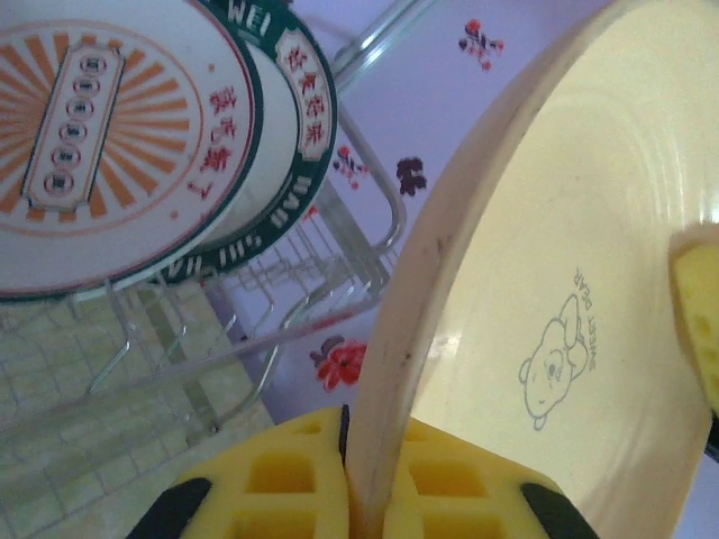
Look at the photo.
* **distance camera to the yellow plate at (562, 282) (inches):** 5
* **camera range to the teal-rimmed plate at (301, 125) (inches):** 10
* **the spot at (58, 124) depth value (inches):** 8
* **distance camera to the orange-rayed plate at (102, 147) (inches):** 8
* **distant one of the spot at (429, 399), the spot at (245, 292):** spot at (245, 292)
* **foreground pick, the spot at (92, 162) vs the spot at (253, 239):** spot at (92, 162)
